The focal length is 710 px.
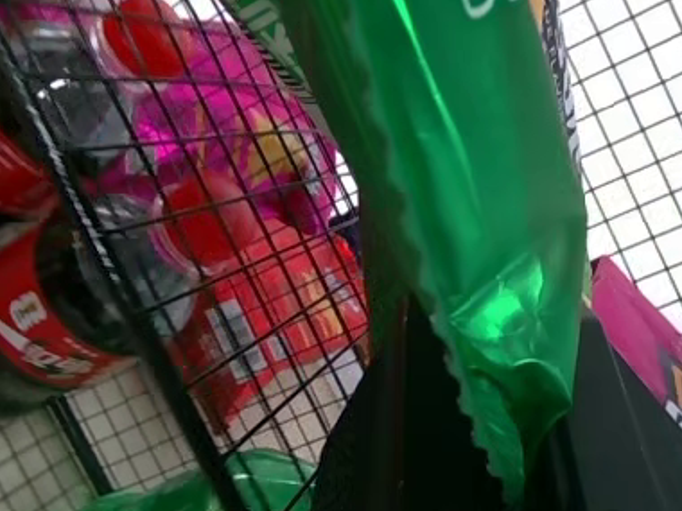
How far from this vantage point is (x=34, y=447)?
1.074 ft

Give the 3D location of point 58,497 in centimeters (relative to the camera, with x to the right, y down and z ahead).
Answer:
(-12.5, 10.8, 32.6)

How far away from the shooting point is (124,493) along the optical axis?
29.7 centimetres

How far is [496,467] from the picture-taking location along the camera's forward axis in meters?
0.06

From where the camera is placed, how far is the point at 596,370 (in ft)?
0.21

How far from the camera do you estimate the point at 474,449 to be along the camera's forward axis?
6.2cm

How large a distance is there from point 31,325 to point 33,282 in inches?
0.61

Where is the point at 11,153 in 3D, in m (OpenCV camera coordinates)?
(-0.112, -0.035, 0.251)

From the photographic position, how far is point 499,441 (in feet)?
0.20

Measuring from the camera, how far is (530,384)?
6.0cm

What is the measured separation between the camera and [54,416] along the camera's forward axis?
34.2 cm

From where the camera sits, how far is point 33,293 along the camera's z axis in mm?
246

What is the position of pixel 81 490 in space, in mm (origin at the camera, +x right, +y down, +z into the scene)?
(-118, 109, 337)
